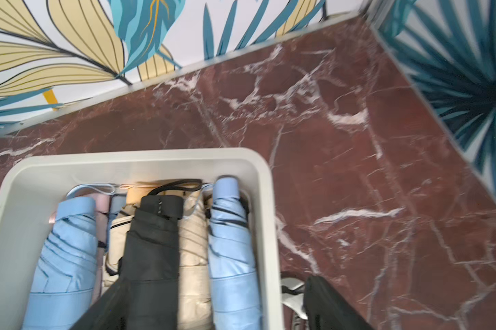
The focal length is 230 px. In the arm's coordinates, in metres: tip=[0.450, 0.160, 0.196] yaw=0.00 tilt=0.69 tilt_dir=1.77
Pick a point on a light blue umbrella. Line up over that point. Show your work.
Light blue umbrella: pixel (232, 264)
Spot straight below the gripper: (241, 241)
Gap right in the image ≈ -0.008 m
Gap up in the image ≈ -0.019 m
Image right, in the arm's axes = (cos(yaw), sin(yaw)) = (cos(0.00), sin(0.00)) = (1.000, 0.000)
Image up, in the arm's axes = (-sin(yaw), cos(yaw)) = (0.000, 1.000)
Move = gap right × image right + gap up × image up = -0.008 × (1.000, 0.000) + (-0.019) × (0.000, 1.000) = (-0.008, -0.019) m
Goal = tip + move = (0.450, 0.160) + (-0.008, -0.019) = (0.442, 0.141) m
Length of the move = √((-0.008)² + (-0.019)²) = 0.021 m
Lined up already (within 0.02 m)? 0.021 ≥ 0.02, so no
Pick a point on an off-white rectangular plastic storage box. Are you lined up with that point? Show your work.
Off-white rectangular plastic storage box: pixel (40, 179)
Spot straight below the gripper: (241, 241)
Gap right in the image ≈ -0.195 m
Gap up in the image ≈ 0.054 m
Image right, in the arm's axes = (cos(yaw), sin(yaw)) = (cos(0.00), sin(0.00)) = (1.000, 0.000)
Image up, in the arm's axes = (-sin(yaw), cos(yaw)) = (0.000, 1.000)
Move = gap right × image right + gap up × image up = -0.195 × (1.000, 0.000) + 0.054 × (0.000, 1.000) = (-0.195, 0.054) m
Goal = tip + move = (0.450, 0.160) + (-0.195, 0.054) = (0.255, 0.214) m
Length of the move = √((-0.195)² + 0.054²) = 0.202 m
Lined up (within 0.02 m)? 0.202 ≥ 0.02, so no
